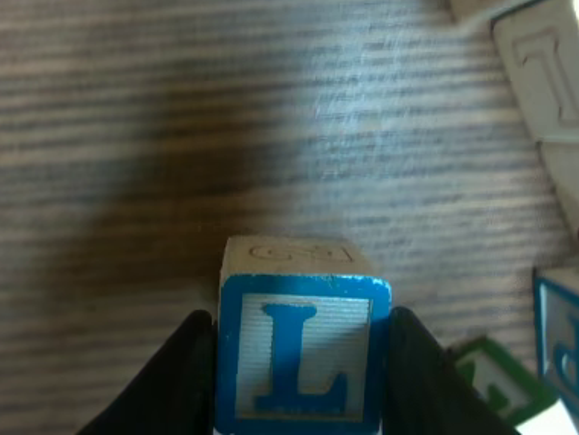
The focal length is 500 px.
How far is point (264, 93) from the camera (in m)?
0.11
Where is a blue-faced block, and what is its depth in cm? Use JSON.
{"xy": [307, 302], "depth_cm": 8.3}
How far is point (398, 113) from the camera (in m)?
0.12
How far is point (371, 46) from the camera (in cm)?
11.4
